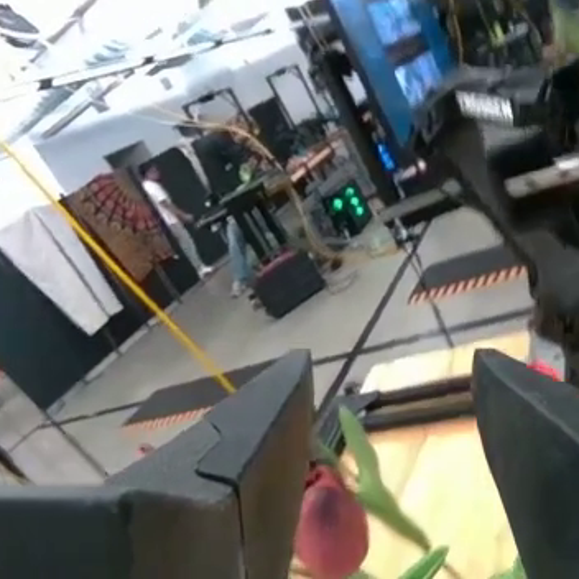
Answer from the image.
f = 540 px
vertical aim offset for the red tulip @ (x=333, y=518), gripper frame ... 10.3 centimetres down
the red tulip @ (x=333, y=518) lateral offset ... 1.6 centimetres to the left
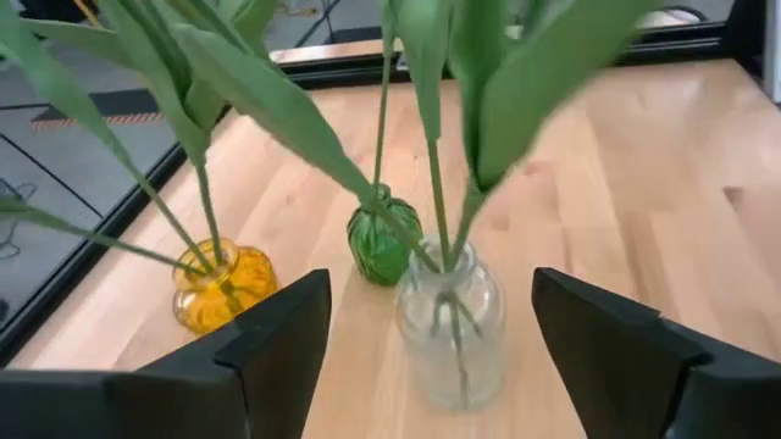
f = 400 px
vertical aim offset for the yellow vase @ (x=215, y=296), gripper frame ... 8.1 centimetres down
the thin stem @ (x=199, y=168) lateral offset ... 11.0 centimetres to the left
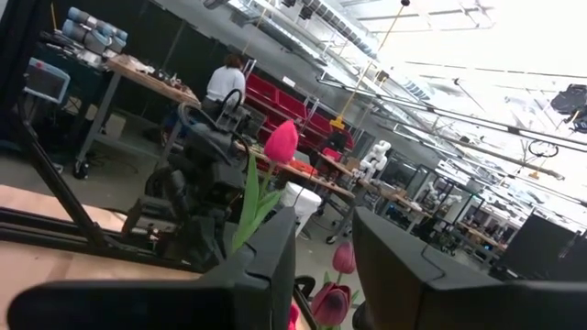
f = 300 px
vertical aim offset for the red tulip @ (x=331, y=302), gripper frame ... 16.5 centimetres down
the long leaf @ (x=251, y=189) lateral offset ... 6.6 centimetres to the left
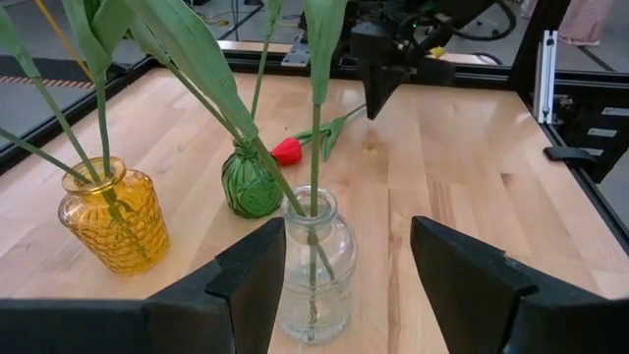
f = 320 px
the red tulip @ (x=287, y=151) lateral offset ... 4.9 centimetres to the left
